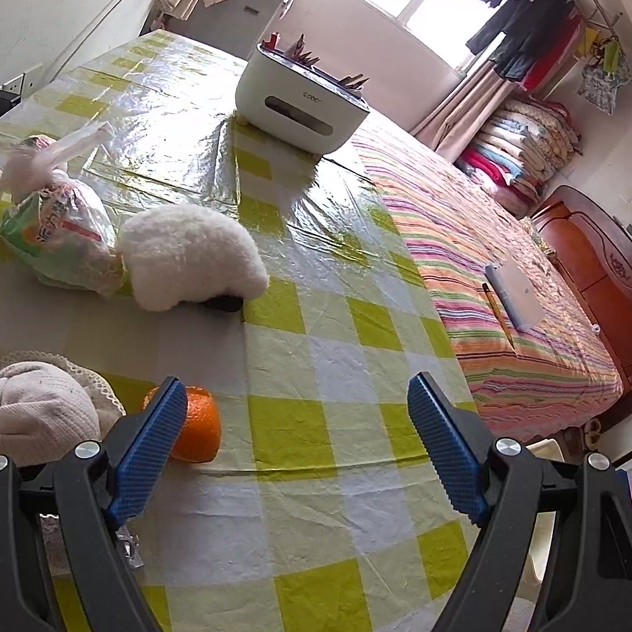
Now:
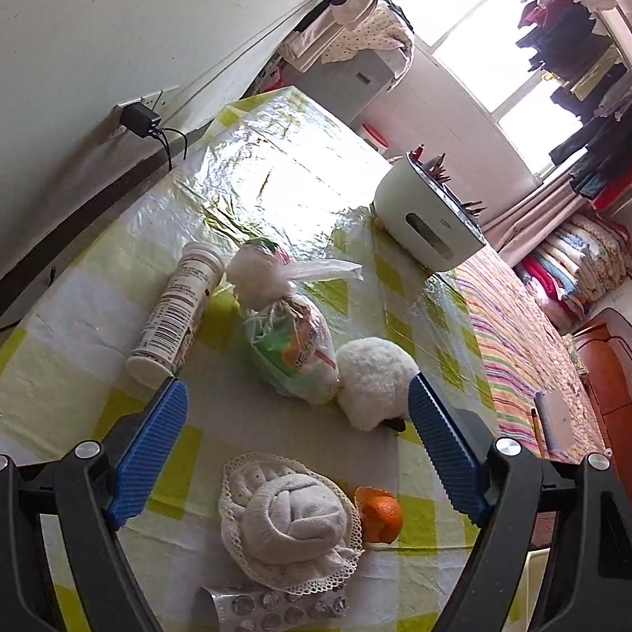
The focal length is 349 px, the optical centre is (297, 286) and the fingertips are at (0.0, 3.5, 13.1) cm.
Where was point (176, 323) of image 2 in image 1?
out of view
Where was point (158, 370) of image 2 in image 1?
out of view
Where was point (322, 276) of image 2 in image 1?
[75, 149]
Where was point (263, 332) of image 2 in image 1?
[8, 219]
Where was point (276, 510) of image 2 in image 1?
out of view
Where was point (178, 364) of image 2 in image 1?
out of view
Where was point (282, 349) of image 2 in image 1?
[22, 229]
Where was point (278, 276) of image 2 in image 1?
[37, 166]
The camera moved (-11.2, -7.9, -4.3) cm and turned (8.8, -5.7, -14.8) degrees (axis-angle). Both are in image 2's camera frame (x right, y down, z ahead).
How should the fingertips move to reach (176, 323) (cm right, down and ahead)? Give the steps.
In image 1: out of view, so can't triangulate
Estimated depth ≈ 17.9 cm
Right of the camera ≈ -6.6 cm
Down from the camera ≈ 2.0 cm
Offset = (right, down, depth) - fingertips = (-6.6, 2.0, 17.9) - (0.0, 3.5, 13.1) = (-6.6, -1.5, 4.8) cm
Would the fingertips close on that exact spot? no
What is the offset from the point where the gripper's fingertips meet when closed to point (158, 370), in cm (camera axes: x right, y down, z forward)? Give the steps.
In image 1: out of view, so can't triangulate
Estimated depth ≈ 16.0 cm
Right of the camera ≈ -6.9 cm
Down from the camera ≈ 4.1 cm
Offset = (right, down, depth) - fingertips = (-6.9, 4.1, 16.0) - (0.0, 3.5, 13.1) = (-6.9, 0.6, 2.9) cm
Would the fingertips close on that exact spot? no
